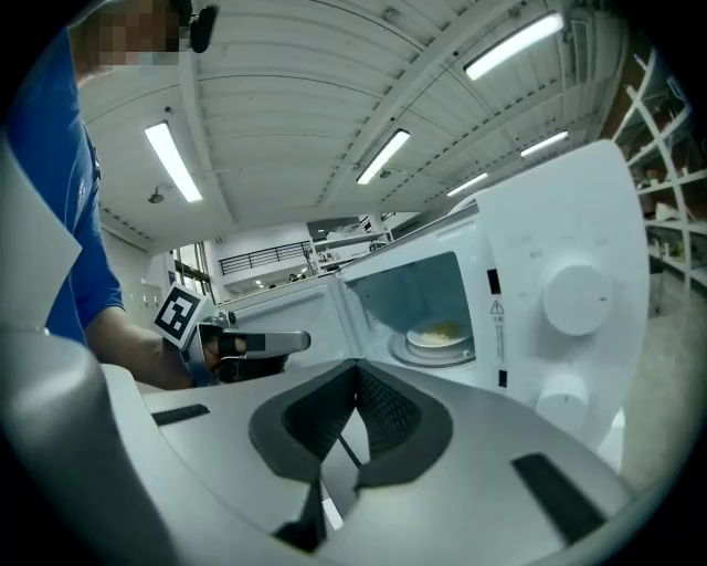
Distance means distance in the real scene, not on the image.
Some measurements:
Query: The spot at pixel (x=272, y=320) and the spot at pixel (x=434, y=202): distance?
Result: about 5.046 m
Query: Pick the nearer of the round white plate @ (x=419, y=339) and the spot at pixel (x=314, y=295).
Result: the round white plate @ (x=419, y=339)
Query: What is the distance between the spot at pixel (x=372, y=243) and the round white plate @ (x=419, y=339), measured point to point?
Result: about 3.193 m
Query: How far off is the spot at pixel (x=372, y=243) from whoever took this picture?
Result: about 3.372 m
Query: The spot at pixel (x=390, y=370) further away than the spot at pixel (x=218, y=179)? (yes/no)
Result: no
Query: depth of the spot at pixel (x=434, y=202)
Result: about 4.147 m
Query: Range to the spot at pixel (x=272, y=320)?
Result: about 0.341 m
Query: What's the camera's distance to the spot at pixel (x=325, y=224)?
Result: about 3.872 m
